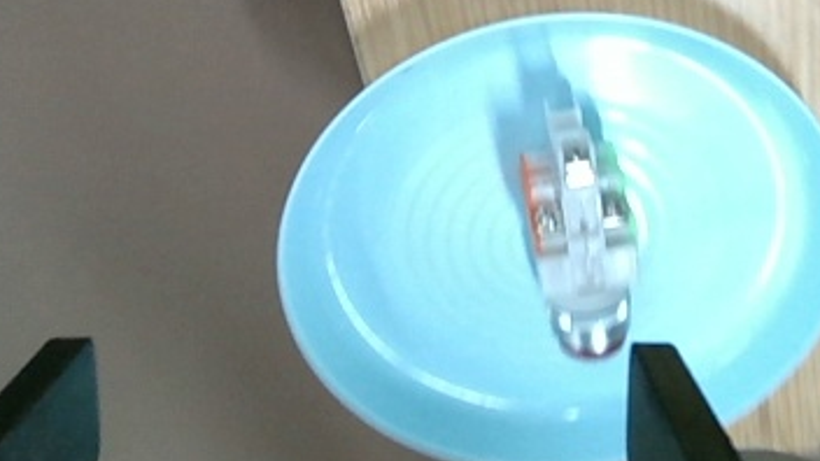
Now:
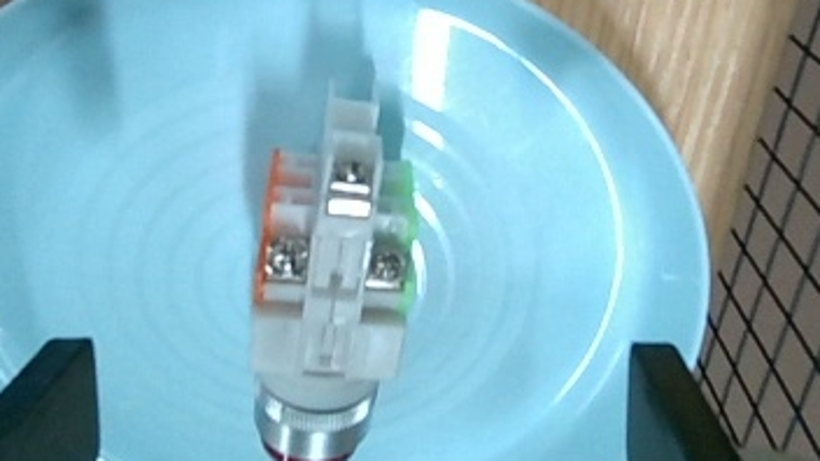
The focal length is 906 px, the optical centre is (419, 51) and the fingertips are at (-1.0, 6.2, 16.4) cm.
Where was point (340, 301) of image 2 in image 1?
[590, 239]
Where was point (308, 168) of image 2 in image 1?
[546, 160]
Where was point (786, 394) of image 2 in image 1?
out of view
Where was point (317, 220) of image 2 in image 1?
[562, 191]
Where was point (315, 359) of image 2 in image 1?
[584, 281]
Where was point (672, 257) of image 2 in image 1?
[814, 157]
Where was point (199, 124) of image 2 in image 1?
[466, 149]
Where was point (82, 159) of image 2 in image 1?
[398, 190]
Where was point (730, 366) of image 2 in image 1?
out of view
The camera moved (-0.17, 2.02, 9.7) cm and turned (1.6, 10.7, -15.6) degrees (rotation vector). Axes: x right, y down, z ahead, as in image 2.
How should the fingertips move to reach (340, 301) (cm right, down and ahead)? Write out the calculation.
In image 1: (590, 239)
Lens distortion: small
Without the rotation = (590, 239) rotated by (-1.6, -10.7, 15.6) degrees = (362, 279)
Shift in x = 362 - 340 = 22 px
Pixels from centre = 362 - 419 = -57 px
Depth = (focal length · move right - pixels from centre · move ahead) / shift = (906 · (-0.17) - (-57) · 9.7) / 22 = (-154.02 - (-552.9)) / 22 = 398.88 / 22 = 18.1 cm
Right of the camera = (x - centre x) · depth / focal length = (340 - 419) · 18.1 / 906 = -1.6 cm
Down from the camera = (y - centre y) · depth / focal length = (301 - 51) · 18.1 / 906 = 5.0 cm
Offset = (right, down, depth) - fingertips = (-1.6, 5.0, 18.1) - (-1.0, 6.2, 16.4) = (-0.6, -1.2, 1.7) cm
Would the fingertips close on that exact spot? no
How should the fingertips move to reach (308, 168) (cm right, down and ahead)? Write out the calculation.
In image 1: (546, 160)
Lens distortion: small
Without the rotation = (546, 160) rotated by (-1.6, -10.7, 15.6) degrees = (341, 192)
Shift in x = 341 - 308 = 33 px
Pixels from centre = 341 - 419 = -78 px
Depth = (focal length · move right - pixels from centre · move ahead) / shift = (906 · (-0.17) - (-78) · 9.7) / 33 = (-154.02 - (-756.6)) / 33 = 602.58 / 33 = 18.3 cm
Right of the camera = (x - centre x) · depth / focal length = (308 - 419) · 18.3 / 906 = -2.2 cm
Down from the camera = (y - centre y) · depth / focal length = (168 - 51) · 18.3 / 906 = 2.4 cm
Offset = (right, down, depth) - fingertips = (-2.2, 2.4, 18.3) - (-1.0, 6.2, 16.4) = (-1.2, -3.8, 1.9) cm
Would the fingertips close on that exact spot? no
